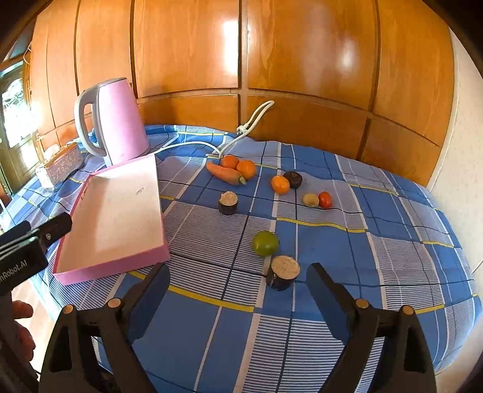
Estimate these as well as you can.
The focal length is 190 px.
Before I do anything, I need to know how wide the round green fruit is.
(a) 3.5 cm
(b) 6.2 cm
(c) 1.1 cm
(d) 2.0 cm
a
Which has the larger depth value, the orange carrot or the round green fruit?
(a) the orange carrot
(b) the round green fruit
a
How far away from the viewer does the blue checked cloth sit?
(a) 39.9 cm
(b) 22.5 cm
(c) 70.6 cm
b
